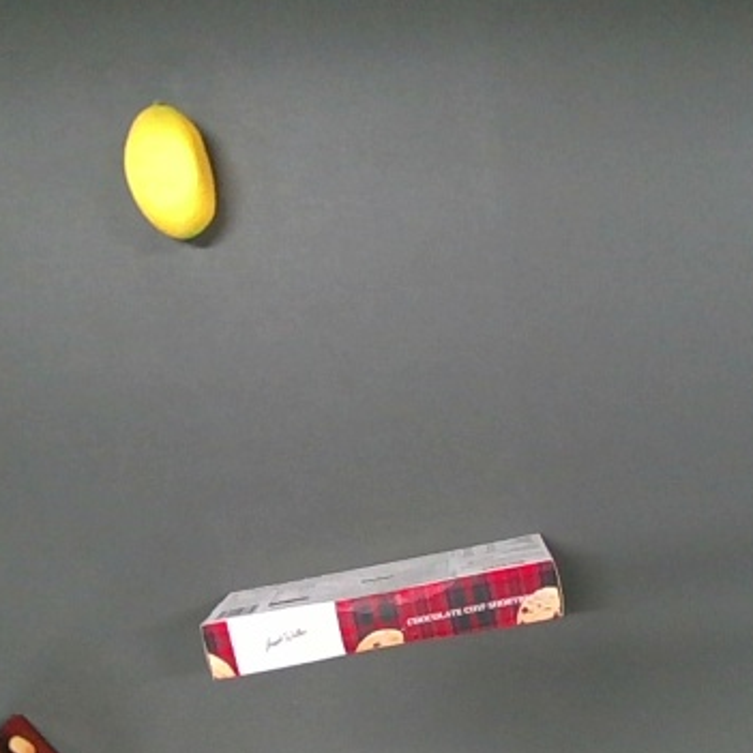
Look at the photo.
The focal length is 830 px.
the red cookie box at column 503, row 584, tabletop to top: 0.086 m.
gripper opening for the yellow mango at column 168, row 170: 0.056 m.
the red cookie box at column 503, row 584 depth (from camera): 0.540 m.
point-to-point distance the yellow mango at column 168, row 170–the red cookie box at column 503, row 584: 0.342 m.
